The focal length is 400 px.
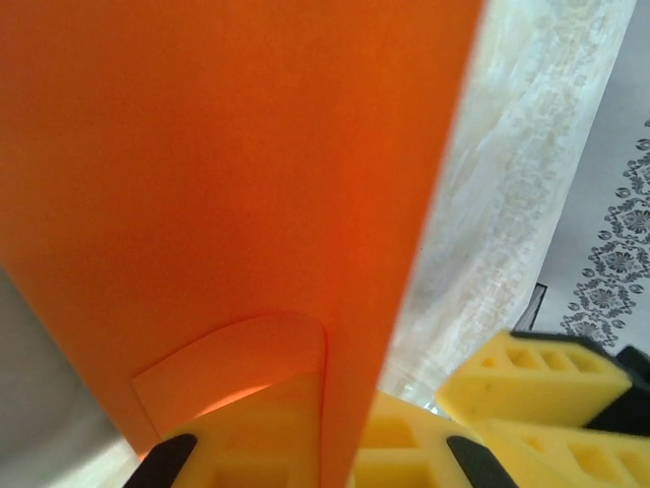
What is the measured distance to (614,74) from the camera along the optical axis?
0.442 metres

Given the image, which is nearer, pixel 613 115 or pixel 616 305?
pixel 613 115

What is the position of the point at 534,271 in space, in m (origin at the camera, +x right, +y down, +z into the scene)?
(0.244, 0.028, 0.448)

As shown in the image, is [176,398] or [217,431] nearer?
[217,431]

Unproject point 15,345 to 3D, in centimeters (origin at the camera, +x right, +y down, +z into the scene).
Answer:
(-4.8, 1.6, 6.3)

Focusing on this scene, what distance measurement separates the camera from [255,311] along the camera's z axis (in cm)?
10.3

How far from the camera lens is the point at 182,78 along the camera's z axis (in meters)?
0.068

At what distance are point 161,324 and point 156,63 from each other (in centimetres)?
5.2

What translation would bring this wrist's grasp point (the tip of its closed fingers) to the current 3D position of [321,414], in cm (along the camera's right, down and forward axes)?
(0.0, -0.5, -2.4)

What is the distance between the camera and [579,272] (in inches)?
21.88

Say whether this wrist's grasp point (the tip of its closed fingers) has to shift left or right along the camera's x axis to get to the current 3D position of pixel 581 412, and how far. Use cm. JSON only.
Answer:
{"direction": "right", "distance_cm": 7.8}

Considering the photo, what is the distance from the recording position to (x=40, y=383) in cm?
6.8

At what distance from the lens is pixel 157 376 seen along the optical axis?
0.292ft

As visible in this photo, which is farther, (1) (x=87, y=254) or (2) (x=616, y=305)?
(2) (x=616, y=305)

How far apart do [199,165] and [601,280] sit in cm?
62.2

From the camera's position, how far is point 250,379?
10.9 cm

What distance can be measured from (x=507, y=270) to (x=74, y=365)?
1.064ft

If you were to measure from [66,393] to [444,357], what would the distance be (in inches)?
9.48

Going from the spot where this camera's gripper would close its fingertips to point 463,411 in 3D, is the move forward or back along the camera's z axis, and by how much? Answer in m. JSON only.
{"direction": "forward", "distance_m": 0.024}

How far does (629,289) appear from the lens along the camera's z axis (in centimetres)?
52.3

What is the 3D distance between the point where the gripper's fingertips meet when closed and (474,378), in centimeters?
4.7

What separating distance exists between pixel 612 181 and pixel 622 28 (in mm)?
215

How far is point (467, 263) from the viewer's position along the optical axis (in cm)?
23.0

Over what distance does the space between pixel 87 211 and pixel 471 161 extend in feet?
0.517

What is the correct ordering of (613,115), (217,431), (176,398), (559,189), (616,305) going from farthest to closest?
(616,305) > (613,115) > (559,189) > (176,398) > (217,431)

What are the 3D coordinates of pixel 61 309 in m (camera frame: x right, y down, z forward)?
(-0.045, 0.011, 0.069)

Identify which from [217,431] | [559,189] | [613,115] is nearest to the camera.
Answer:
[217,431]
